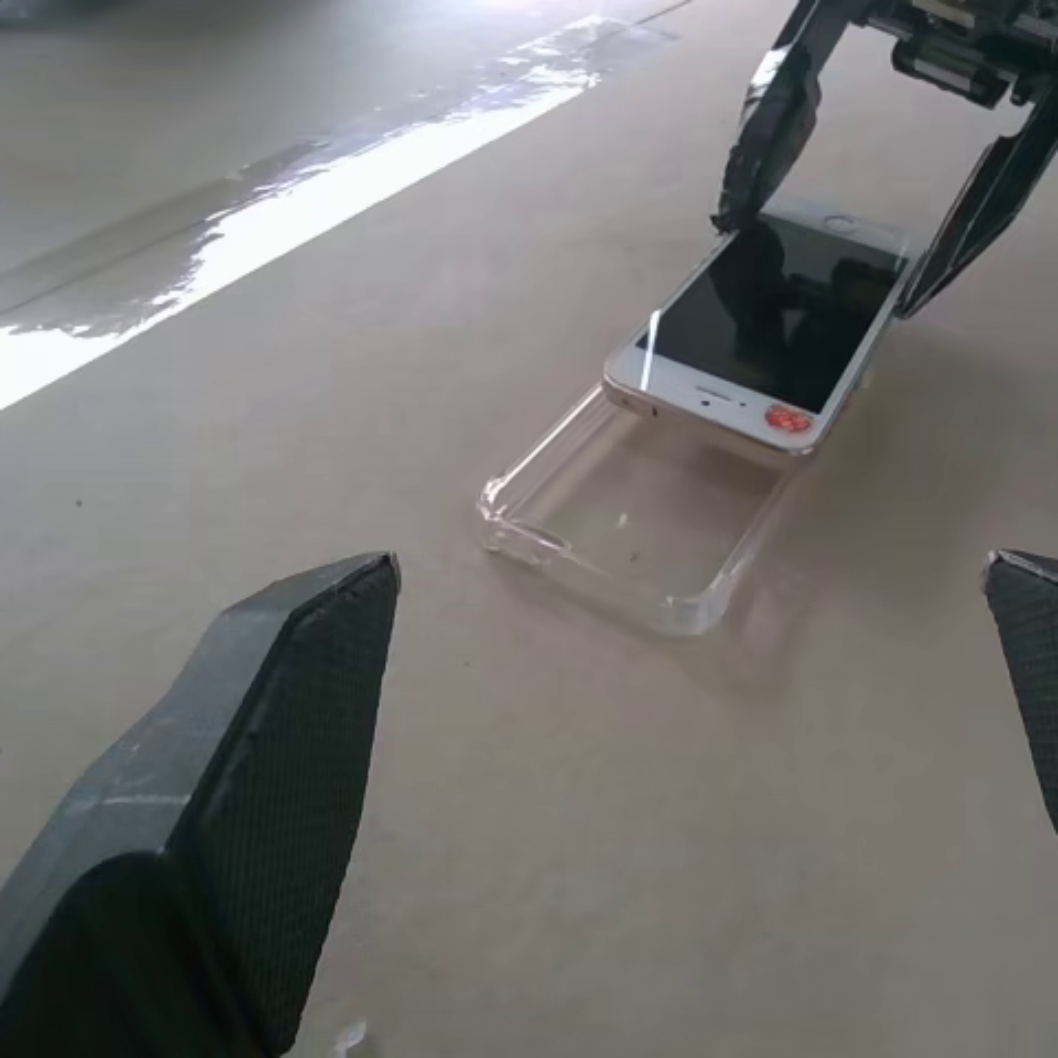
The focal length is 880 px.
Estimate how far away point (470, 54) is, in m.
0.399
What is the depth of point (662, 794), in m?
0.154
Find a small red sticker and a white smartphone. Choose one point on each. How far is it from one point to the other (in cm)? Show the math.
Small red sticker: pixel (781, 417), depth ≈ 20.6 cm
White smartphone: pixel (757, 351), depth ≈ 22.3 cm
Difference across the image ≈ 1.9 cm
Depth difference = 22.3 - 20.6 = 1.7 cm
Total distance = √(difference across the image² + depth difference²) = √(1.9² + 1.7²) = 2.5 cm
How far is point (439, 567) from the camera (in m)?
0.188
